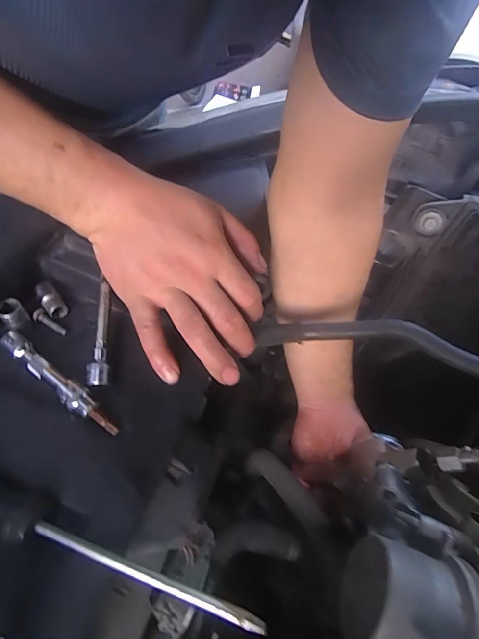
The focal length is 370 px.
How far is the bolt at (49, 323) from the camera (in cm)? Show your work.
Endpoints: (33, 312), (66, 331)
Physical size ~ 2.9 cm
Size in the image = sqrt((66 - 33)**2 + (331 - 312)**2) = 38 px
Depth = focal length * physical size / size in the image = 370 * 2.9 / 38 = 28.2 cm
